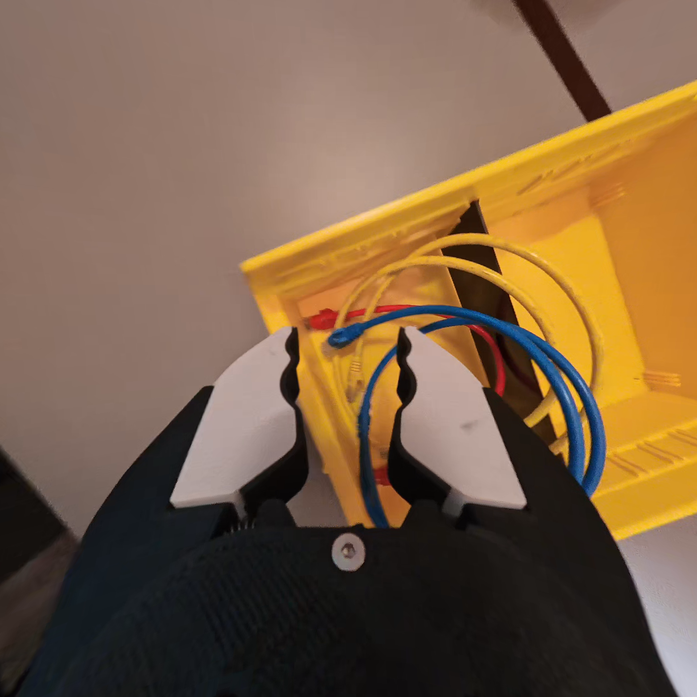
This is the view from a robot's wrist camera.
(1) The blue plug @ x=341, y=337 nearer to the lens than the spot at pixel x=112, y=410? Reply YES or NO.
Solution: YES
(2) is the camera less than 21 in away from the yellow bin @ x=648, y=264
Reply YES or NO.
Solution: YES
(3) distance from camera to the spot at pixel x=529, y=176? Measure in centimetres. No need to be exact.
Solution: Maybe 17 cm.
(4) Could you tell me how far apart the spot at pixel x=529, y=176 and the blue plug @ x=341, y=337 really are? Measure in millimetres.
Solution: I get 151 mm.
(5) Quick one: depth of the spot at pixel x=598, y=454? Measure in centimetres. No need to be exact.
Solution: Roughly 14 cm from the viewpoint.
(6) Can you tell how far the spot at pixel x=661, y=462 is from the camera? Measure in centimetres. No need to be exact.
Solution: Maybe 19 cm.
